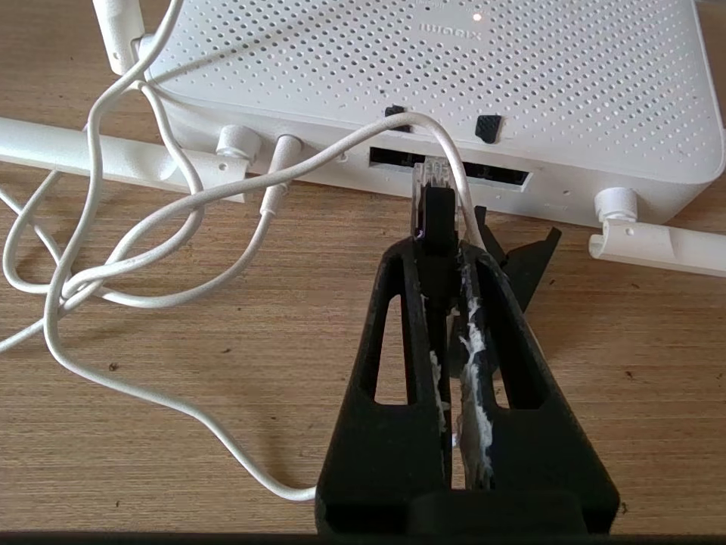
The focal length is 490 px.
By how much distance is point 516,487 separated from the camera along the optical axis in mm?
68

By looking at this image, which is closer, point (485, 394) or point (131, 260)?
point (485, 394)

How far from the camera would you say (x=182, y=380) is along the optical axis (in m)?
0.18

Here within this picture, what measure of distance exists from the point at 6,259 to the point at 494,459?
0.652ft

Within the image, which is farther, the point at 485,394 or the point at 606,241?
the point at 606,241

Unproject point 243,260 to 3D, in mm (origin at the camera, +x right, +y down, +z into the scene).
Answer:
(-40, -4, 168)

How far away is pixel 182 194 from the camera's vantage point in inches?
8.18

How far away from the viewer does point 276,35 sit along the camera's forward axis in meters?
0.20

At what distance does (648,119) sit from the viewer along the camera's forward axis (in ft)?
0.60

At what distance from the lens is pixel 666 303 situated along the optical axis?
19.3 centimetres

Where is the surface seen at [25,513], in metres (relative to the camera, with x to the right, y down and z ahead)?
(-0.107, 0.077, 0.160)

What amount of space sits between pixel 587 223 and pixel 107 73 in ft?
0.76

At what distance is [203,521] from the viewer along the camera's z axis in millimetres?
159

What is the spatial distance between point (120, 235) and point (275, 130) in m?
0.08

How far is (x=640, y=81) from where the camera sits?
19.1 cm

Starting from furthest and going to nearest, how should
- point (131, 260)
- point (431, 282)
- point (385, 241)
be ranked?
point (385, 241)
point (131, 260)
point (431, 282)

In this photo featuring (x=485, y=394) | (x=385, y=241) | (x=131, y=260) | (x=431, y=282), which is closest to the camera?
(x=485, y=394)

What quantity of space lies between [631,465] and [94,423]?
0.619 ft

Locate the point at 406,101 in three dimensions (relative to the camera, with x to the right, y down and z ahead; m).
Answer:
(0.017, -0.065, 0.185)

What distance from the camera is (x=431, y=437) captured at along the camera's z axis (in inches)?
2.97

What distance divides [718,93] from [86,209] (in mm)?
287

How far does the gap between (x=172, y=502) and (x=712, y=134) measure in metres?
0.24
